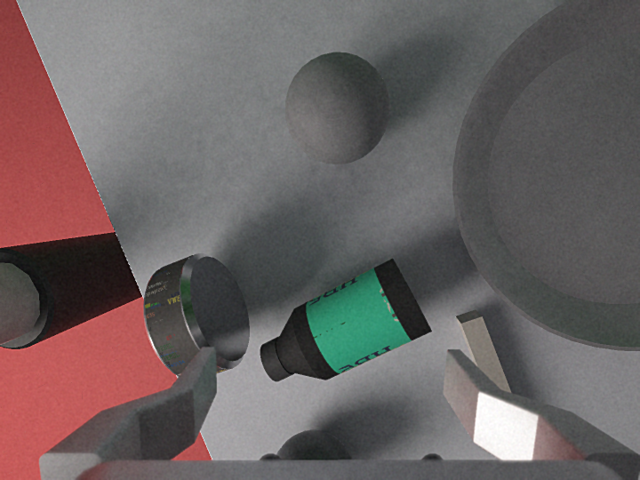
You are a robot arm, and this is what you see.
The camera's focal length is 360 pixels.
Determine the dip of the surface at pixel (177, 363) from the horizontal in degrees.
25
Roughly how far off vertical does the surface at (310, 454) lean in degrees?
24
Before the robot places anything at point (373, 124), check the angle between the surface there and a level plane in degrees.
53
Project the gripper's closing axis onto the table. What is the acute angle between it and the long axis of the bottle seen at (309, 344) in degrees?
30
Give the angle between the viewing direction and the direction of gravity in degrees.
10
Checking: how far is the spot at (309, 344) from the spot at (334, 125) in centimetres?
14.0
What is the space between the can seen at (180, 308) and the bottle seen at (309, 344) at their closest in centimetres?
1.0
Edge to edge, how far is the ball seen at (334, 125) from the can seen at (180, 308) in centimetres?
10.3
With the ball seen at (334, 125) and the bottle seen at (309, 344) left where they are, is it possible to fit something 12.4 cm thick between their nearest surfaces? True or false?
False.
